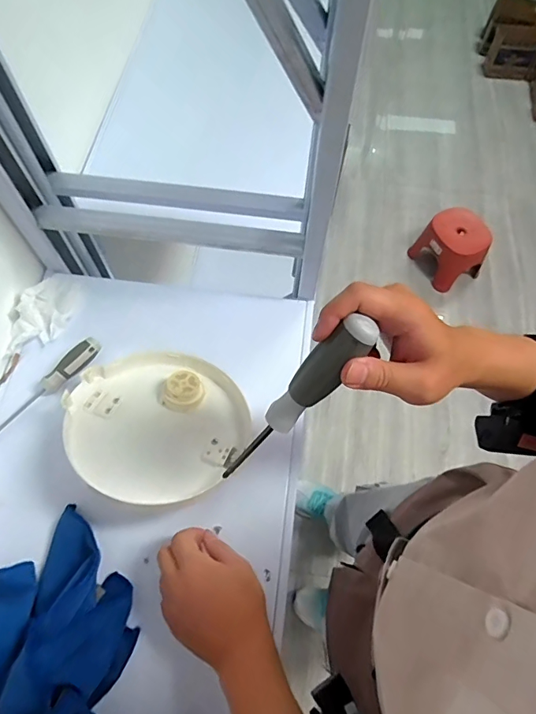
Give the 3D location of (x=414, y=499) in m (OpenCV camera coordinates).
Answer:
(0.198, 0.193, 0.610)

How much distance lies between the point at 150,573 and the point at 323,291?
1.419 metres

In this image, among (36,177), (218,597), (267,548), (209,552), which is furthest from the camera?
(36,177)

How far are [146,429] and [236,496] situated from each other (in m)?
0.138

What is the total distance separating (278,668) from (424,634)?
156mm

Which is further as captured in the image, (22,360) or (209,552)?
(22,360)

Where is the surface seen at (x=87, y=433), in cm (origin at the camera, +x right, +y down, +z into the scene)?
(-20.2, 8.6, 50.6)

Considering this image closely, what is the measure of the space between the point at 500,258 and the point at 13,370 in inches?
73.83

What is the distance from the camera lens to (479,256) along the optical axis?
5.510 ft

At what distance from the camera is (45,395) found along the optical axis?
0.589m

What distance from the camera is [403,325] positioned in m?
0.306

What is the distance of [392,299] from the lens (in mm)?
304

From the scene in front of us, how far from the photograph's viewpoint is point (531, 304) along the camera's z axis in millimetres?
1811

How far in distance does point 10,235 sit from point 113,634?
0.495 metres

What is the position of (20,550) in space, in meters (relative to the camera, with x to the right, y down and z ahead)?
(-0.275, 0.215, 0.500)

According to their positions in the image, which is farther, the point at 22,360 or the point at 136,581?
the point at 22,360

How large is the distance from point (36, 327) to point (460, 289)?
1.659 meters

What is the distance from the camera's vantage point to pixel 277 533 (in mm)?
533

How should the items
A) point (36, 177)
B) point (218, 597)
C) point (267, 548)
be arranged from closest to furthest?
1. point (218, 597)
2. point (267, 548)
3. point (36, 177)

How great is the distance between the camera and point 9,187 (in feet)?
1.749

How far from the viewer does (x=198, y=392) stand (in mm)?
552

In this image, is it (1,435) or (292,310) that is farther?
(292,310)

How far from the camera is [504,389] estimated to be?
0.366 metres
